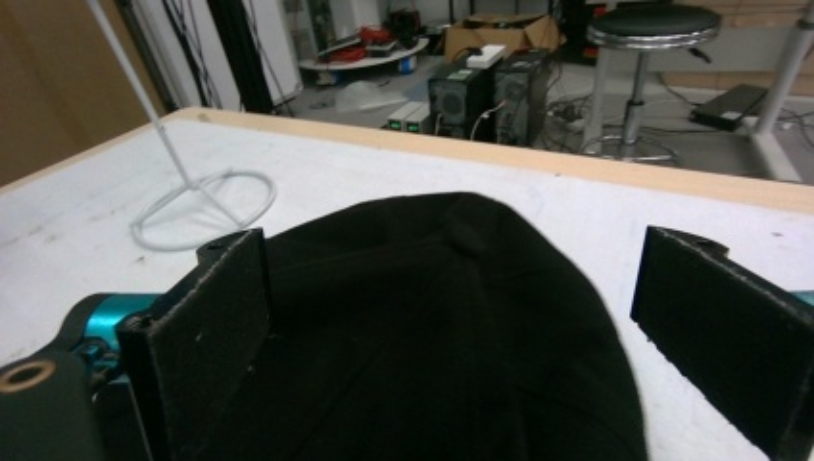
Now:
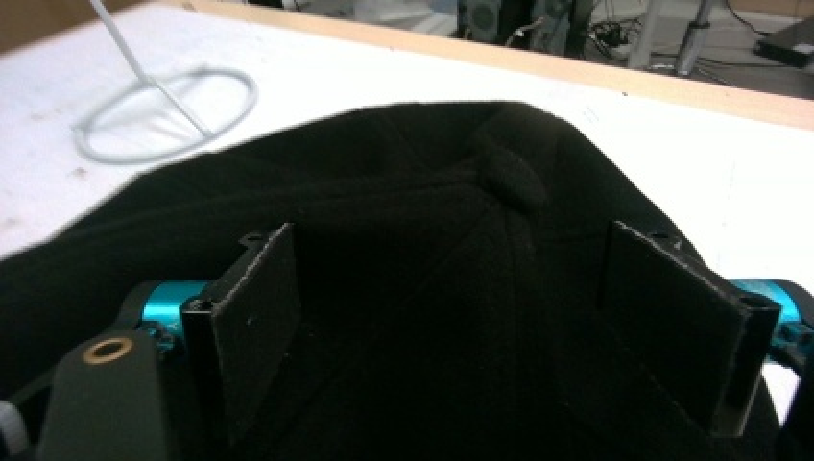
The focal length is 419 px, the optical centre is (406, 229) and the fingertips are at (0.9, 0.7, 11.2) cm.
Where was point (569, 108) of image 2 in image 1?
[516, 188]
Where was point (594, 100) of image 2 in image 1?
[535, 181]
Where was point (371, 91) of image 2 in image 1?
[366, 182]
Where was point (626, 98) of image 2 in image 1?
[559, 178]
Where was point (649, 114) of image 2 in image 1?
[577, 189]
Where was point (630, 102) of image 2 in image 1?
[562, 181]
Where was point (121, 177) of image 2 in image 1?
[176, 261]
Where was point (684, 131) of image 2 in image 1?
[602, 200]
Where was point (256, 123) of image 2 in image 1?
[278, 213]
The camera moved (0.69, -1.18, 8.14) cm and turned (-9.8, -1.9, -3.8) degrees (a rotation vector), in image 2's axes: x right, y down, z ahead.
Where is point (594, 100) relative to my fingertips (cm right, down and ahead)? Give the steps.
Match in image 1: (535, 181)
Lens distortion: small
Without the rotation = (535, 181) rotated by (9.8, 1.9, 3.8) degrees = (561, 115)
Shift in x = 561 - 594 = -33 px
Pixels from centre = 561 - 406 = 155 px
Depth = (focal length * move right - pixels from centre * move ahead) / shift = (419 * 0.69 - 155 * 8.14) / (-33) = (289.11 - 1261.7) / (-33) = -972.59 / (-33) = 29.5 cm
Right of the camera = (x - centre x) * depth / focal length = (594 - 406) * 29.5 / 419 = 13.2 cm
Down from the camera = (y - centre y) * depth / focal length = (100 - 229) * 29.5 / 419 = -9.1 cm
From the fingertips = (right, down, depth) - fingertips = (13.2, -9.1, 29.5) - (0.9, 0.7, 11.2) = (12.3, -9.8, 18.3) cm
Would the fingertips close on that exact spot? no
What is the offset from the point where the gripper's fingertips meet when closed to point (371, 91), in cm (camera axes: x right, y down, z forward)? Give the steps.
Match in image 1: (366, 182)
Lens distortion: small
Without the rotation = (366, 182) rotated by (9.8, 1.9, 3.8) degrees = (385, 105)
Shift in x = 385 - 371 = 14 px
Pixels from centre = 385 - 406 = -21 px
Depth = (focal length * move right - pixels from centre * move ahead) / shift = (419 * 0.69 - (-21) * 8.14) / 14 = (289.11 - (-170.94)) / 14 = 460.05 / 14 = 32.9 cm
Right of the camera = (x - centre x) * depth / focal length = (371 - 406) * 32.9 / 419 = -2.7 cm
Down from the camera = (y - centre y) * depth / focal length = (91 - 229) * 32.9 / 419 = -10.8 cm
From the fingertips = (right, down, depth) - fingertips = (-2.7, -10.8, 32.9) - (0.9, 0.7, 11.2) = (-3.6, -11.5, 21.7) cm
Would the fingertips close on that exact spot? no
